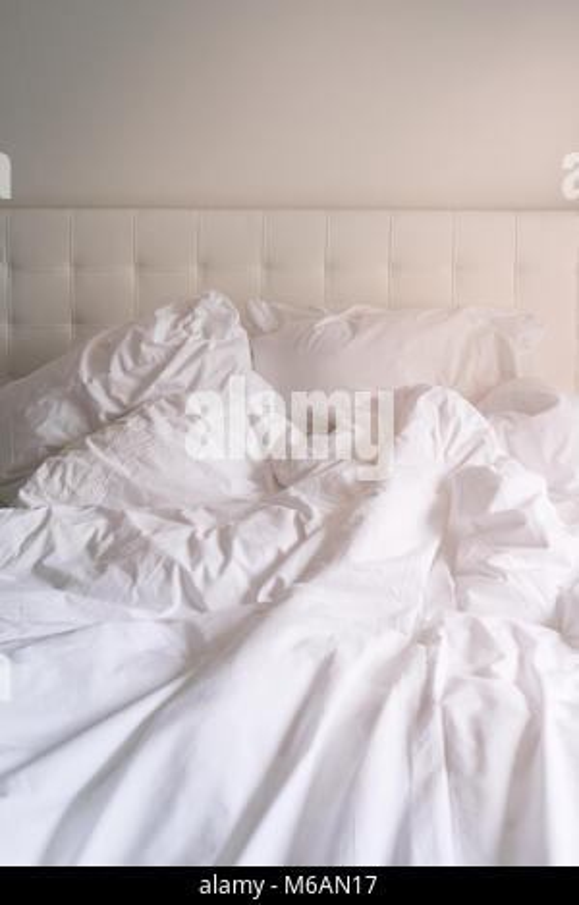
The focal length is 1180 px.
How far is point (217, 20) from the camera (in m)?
2.965
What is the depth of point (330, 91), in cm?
296.5
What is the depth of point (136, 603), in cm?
189.4
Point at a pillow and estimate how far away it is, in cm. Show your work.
Pixel: (388, 348)
Opposite edges: (253, 344), (531, 348)
Span in pixels = sqrt((531 - 253)^2 + (348 - 344)^2) = 278 px
Physical span ≈ 64.0 cm
Depth = focal length * physical span / span in pixels = 1180 * 64.0 / 278 = 271.7 cm
